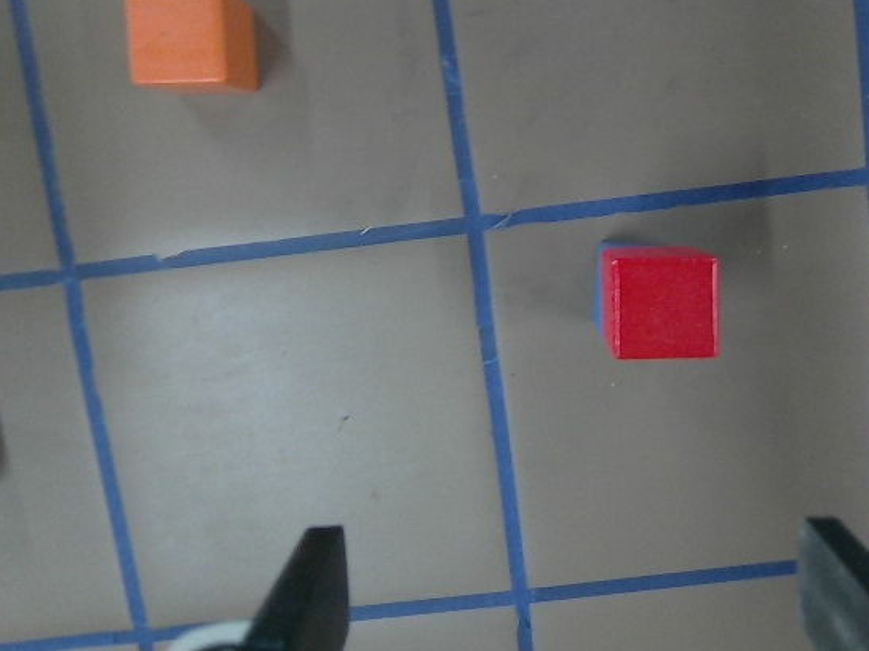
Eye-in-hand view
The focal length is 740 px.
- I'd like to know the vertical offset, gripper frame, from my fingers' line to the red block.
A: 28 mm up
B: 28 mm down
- A
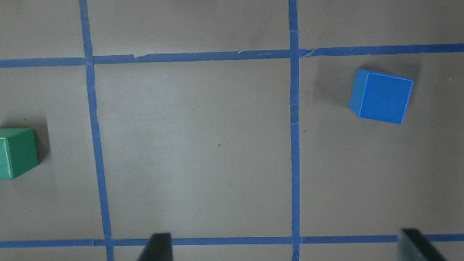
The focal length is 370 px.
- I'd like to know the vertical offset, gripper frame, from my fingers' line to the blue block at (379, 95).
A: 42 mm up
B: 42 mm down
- A
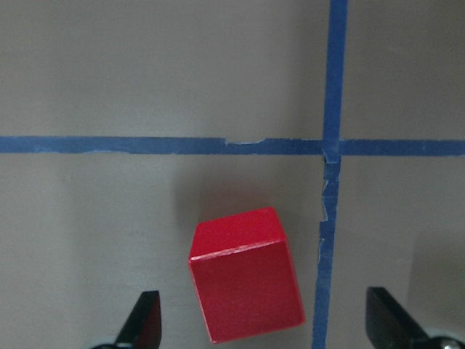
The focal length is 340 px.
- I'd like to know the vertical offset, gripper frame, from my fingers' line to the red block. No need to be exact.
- 15 mm up.
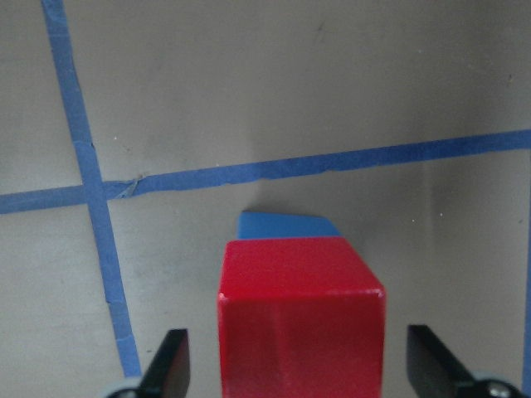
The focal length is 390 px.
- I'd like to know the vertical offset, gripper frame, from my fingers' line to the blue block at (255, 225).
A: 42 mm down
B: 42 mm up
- B
